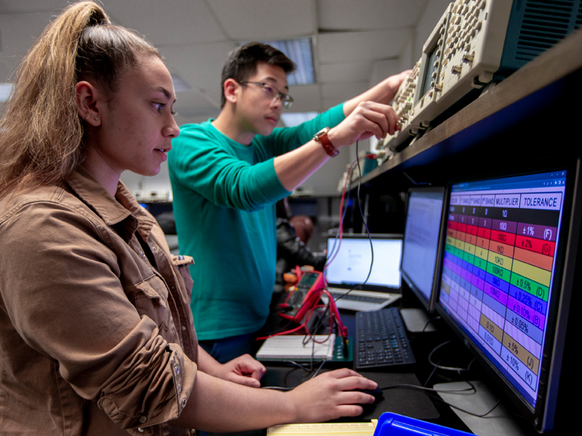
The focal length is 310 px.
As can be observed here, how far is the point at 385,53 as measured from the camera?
126 inches

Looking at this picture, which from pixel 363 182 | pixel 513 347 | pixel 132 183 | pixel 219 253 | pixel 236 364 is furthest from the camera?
pixel 132 183

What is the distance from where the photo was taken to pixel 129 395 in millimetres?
488

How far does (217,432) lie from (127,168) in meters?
0.61

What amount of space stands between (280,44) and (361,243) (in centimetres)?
235

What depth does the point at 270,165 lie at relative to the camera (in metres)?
0.90

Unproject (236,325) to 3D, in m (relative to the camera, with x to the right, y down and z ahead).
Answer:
(-0.20, 0.40, 1.14)

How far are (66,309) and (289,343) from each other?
0.67m

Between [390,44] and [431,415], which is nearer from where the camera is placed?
[431,415]

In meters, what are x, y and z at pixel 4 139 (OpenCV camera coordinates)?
(-0.57, -0.16, 0.60)

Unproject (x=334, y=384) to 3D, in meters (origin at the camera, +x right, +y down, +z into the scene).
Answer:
(0.10, 0.37, 0.69)

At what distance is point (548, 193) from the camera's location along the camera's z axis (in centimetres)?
46

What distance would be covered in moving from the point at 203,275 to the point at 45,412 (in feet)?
2.05

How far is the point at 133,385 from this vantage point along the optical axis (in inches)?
19.3

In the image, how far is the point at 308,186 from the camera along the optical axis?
722 cm

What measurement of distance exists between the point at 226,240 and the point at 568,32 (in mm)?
1016

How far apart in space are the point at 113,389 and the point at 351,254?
1.25 m

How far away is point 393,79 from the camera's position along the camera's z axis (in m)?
1.19

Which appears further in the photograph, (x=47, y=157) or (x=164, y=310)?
(x=164, y=310)

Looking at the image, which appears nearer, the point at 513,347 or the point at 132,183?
the point at 513,347

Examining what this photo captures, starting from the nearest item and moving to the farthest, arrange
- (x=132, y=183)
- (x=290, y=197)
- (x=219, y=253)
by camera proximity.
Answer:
(x=219, y=253) < (x=290, y=197) < (x=132, y=183)

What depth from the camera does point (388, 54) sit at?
3.23 m

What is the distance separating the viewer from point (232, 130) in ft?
4.25
